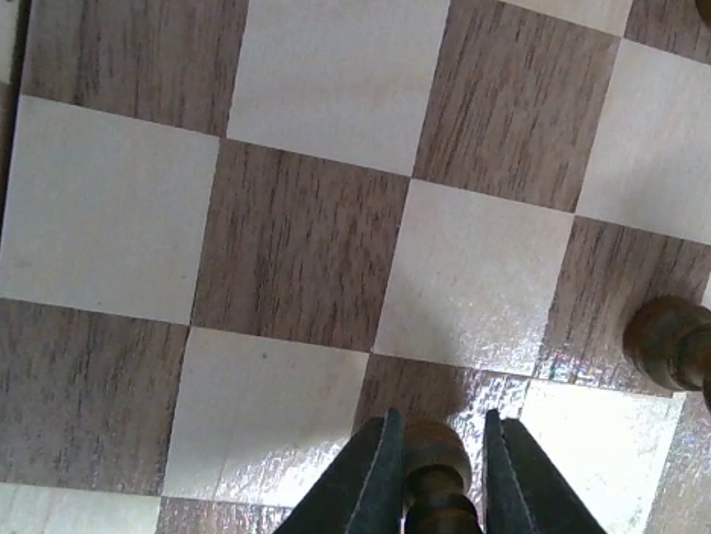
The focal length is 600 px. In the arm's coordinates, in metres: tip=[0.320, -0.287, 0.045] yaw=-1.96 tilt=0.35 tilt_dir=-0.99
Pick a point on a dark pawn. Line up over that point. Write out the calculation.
Dark pawn: pixel (442, 522)
Spot straight below the gripper: (445, 448)
Error right in the picture ≈ -0.002 m
Error up in the picture ≈ -0.005 m
Picture right, in the arm's axes = (cos(yaw), sin(yaw)) = (cos(-1.96), sin(-1.96)) = (-0.379, -0.925)
Picture up, in the arm's axes = (-sin(yaw), cos(yaw)) = (0.925, -0.379)
Move = error right * picture right + error up * picture up = -0.002 * (-0.379, -0.925) + (-0.005) * (0.925, -0.379) = (-0.004, 0.004) m
Goal = tip + move = (0.320, -0.287) + (-0.004, 0.004) = (0.316, -0.283) m
Distance to move = sqrt((-0.004)^2 + 0.004^2) = 0.006 m
Lined up before moving (within 0.02 m)? 0.006 < 0.02, so yes
